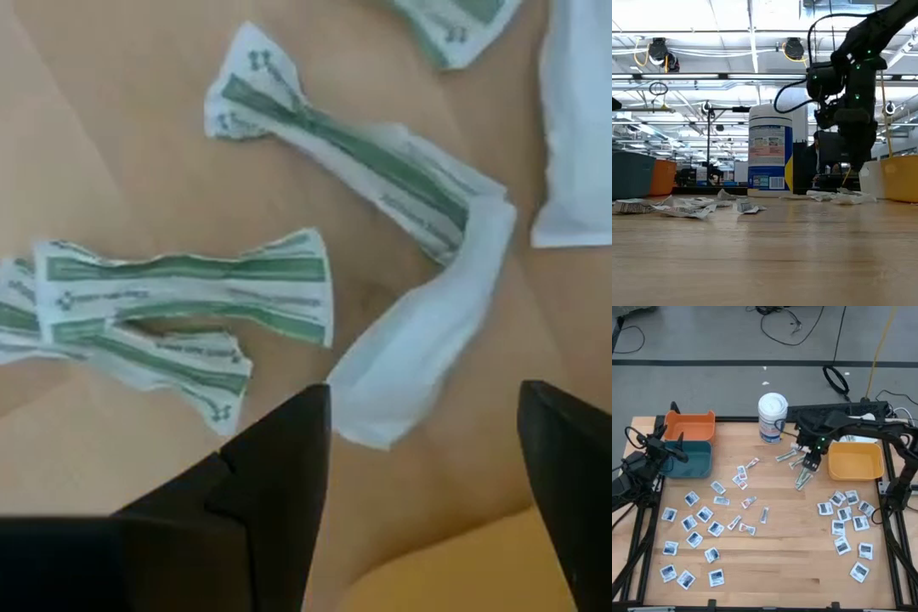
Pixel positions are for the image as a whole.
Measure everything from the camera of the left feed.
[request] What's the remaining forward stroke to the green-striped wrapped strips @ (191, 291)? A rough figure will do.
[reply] 0.05 m from the fingertips.
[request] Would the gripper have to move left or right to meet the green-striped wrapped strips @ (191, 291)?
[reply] Looks like left.
